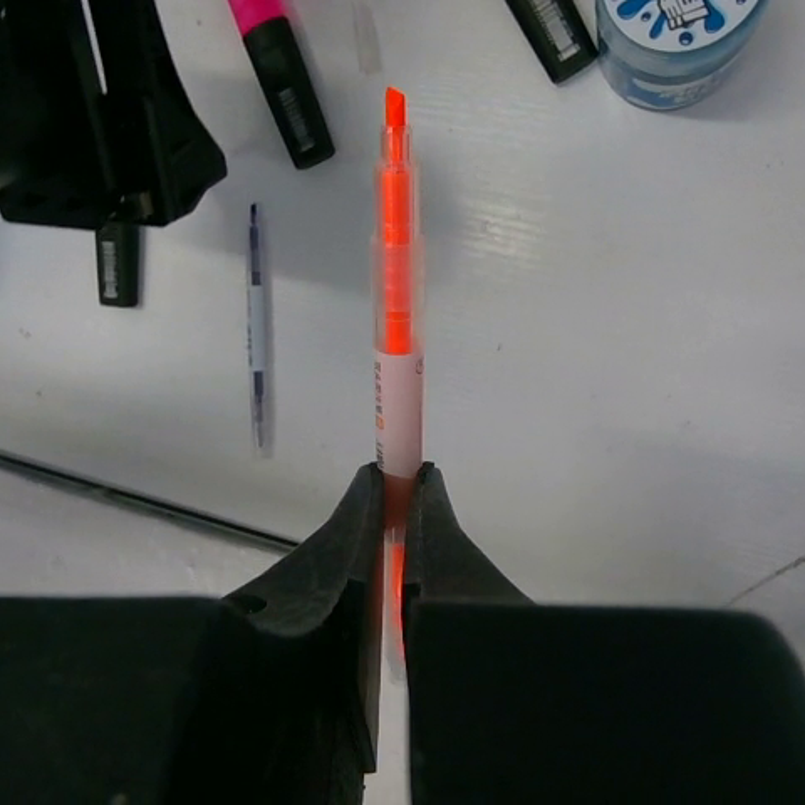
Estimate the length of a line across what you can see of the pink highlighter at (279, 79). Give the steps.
Actual size ≈ 2.5 cm
Endpoints: (262, 86), (306, 69)
Apparent size = √((306 − 262)² + (86 − 69)²) = 47 px
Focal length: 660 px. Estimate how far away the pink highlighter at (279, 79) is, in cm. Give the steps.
Distance from the camera = focal length × actual size ÷ apparent size = 660 × 2.5 ÷ 47 = 35.1 cm
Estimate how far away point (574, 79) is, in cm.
31.5
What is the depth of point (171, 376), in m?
0.400
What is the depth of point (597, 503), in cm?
34.3
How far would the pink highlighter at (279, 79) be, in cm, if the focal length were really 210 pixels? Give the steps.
Distance from the camera = focal length × actual size ÷ apparent size = 210 × 2.5 ÷ 47 = 11.2 cm
